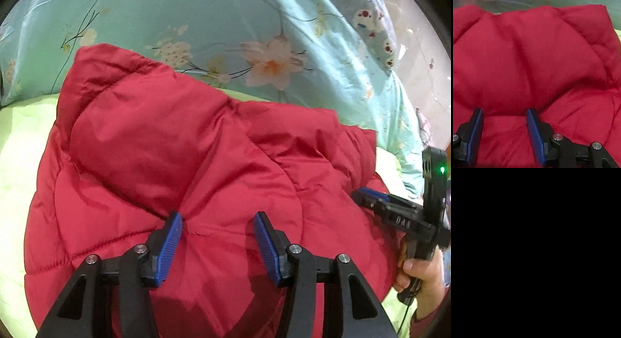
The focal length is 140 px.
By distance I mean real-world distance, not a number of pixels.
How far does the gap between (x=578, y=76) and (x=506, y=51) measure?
3.21 inches

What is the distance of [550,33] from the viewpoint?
146 mm

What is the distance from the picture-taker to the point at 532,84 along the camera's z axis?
138 millimetres

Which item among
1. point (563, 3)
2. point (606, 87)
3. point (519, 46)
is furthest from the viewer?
point (563, 3)

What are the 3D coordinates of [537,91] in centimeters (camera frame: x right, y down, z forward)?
(0.1, 0.8, 14.0)

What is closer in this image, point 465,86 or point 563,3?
point 465,86

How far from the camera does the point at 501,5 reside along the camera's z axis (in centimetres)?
22.5

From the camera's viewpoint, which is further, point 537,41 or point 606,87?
point 606,87

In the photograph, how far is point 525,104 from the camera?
13.4 cm

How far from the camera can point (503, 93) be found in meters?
0.127

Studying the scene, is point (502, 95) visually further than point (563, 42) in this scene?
No

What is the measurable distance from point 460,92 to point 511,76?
0.174 ft

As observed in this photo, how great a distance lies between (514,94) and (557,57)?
0.060m

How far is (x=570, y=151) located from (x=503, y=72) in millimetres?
93

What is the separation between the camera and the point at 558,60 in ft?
0.472

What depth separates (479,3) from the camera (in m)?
0.217

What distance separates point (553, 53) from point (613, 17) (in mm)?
190

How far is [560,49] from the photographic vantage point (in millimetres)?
146

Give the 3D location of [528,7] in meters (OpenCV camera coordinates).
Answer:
(-0.009, -0.143, 0.229)

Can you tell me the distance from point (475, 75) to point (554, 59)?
0.270 feet

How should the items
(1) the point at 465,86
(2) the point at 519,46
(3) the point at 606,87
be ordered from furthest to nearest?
(3) the point at 606,87 > (2) the point at 519,46 > (1) the point at 465,86

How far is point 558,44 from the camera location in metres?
0.146

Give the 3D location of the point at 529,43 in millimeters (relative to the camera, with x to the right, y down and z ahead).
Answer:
(-7, -43, 141)
